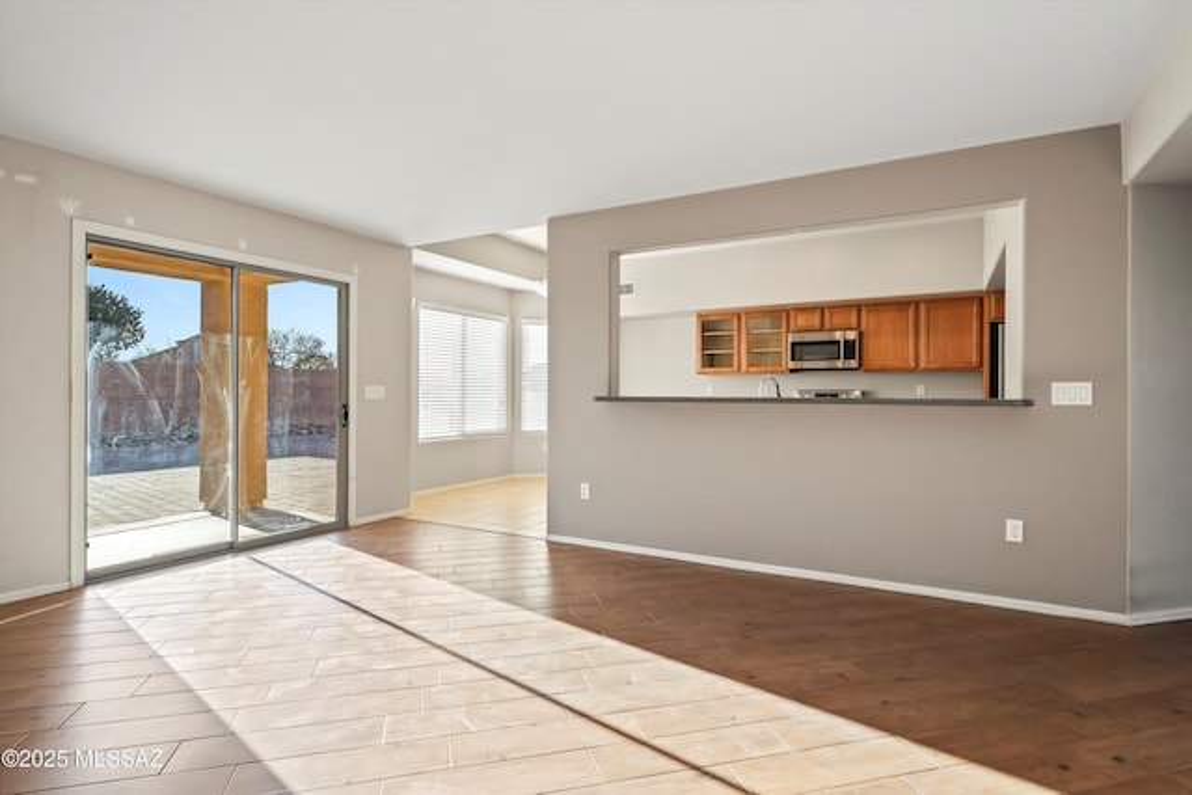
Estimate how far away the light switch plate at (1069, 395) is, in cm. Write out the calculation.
Opposite edges: (1050, 394), (1093, 394)
Actual size ≈ 23.1 cm
Size in the image = 1093 - 1050 = 43 px
Focal length ≈ 620 px
Depth = focal length * actual size / size in the image = 620 * 23.1 / 43 = 333.1 cm
